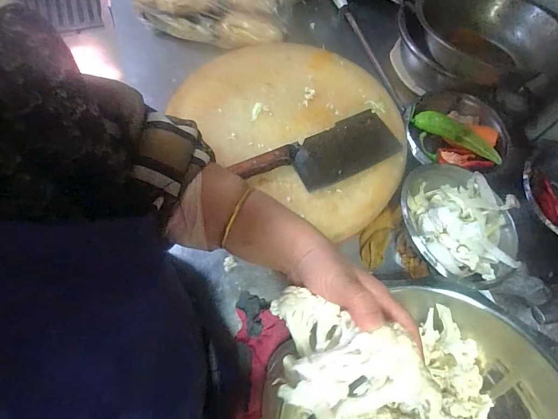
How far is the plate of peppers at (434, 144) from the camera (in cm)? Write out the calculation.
Edges: (406, 136), (510, 136)
Physical size ~ 19.8 cm
Size in the image = 510 - 406 = 104 px
Focal length ~ 350 px
Distance from the camera = focal length * physical size / size in the image = 350 * 19.8 / 104 = 66.6 cm
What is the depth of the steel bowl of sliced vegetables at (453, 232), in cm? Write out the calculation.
Edges: (460, 169), (461, 281)
Physical size ~ 17.7 cm
Size in the image = sqrt((461 - 460)**2 + (281 - 169)**2) = 112 px
Distance from the camera = focal length * physical size / size in the image = 350 * 17.7 / 112 = 55.3 cm
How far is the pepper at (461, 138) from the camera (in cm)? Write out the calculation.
Edges: (411, 117), (501, 159)
Physical size ~ 18.4 cm
Size in the image = sqrt((501 - 411)**2 + (159 - 117)**2) = 99 px
Distance from the camera = focal length * physical size / size in the image = 350 * 18.4 / 99 = 65.1 cm
